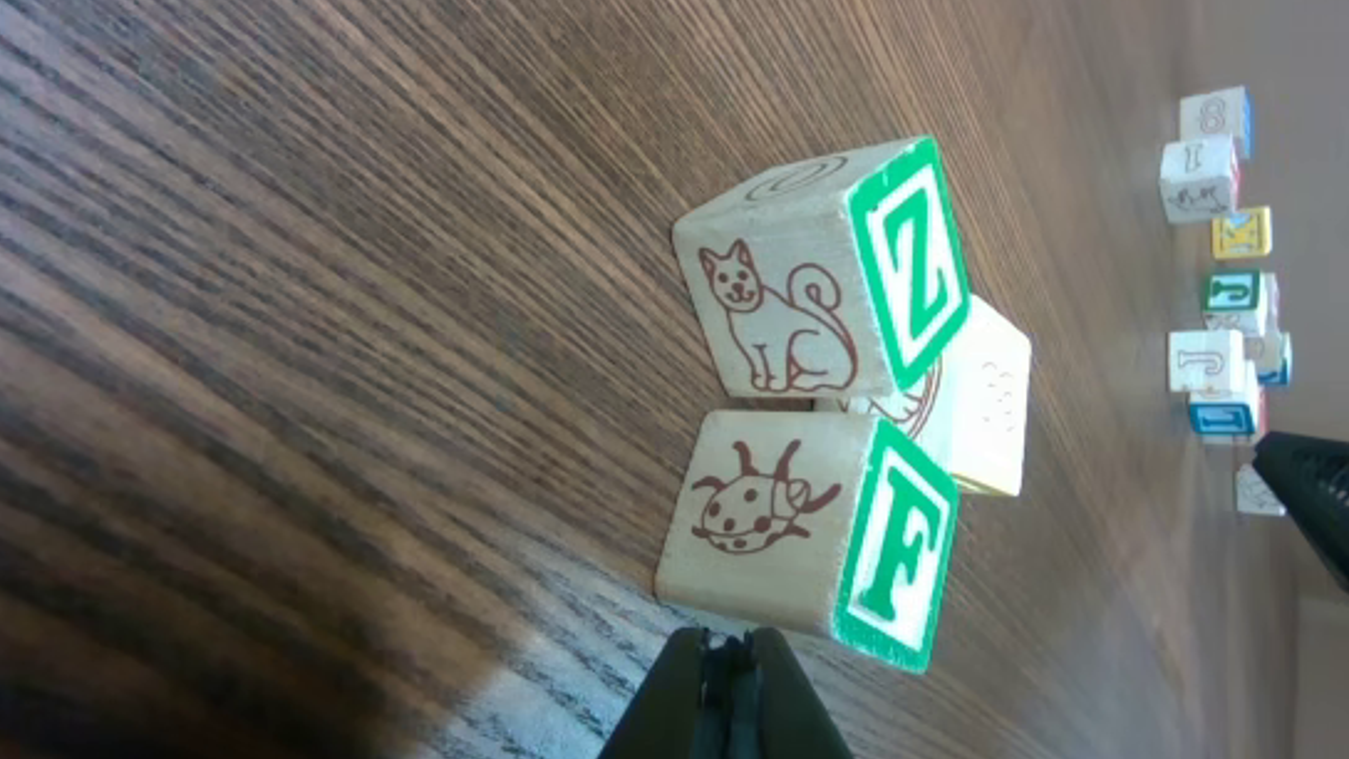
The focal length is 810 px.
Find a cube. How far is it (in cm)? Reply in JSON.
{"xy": [819, 254], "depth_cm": 10.5}
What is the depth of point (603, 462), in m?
0.109
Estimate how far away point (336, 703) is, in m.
0.081
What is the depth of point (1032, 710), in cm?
24.3
